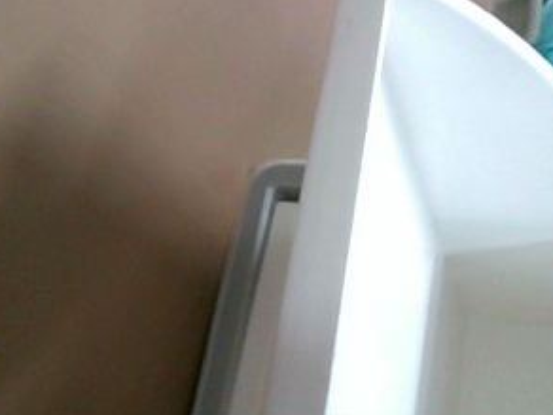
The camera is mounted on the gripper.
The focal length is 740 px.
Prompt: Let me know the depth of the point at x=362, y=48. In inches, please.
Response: ~6.1 in

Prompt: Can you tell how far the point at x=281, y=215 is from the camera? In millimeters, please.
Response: ~318 mm

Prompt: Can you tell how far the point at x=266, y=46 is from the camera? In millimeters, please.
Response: ~331 mm

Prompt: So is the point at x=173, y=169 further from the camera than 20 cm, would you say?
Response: yes

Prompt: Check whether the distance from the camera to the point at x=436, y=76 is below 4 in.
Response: no

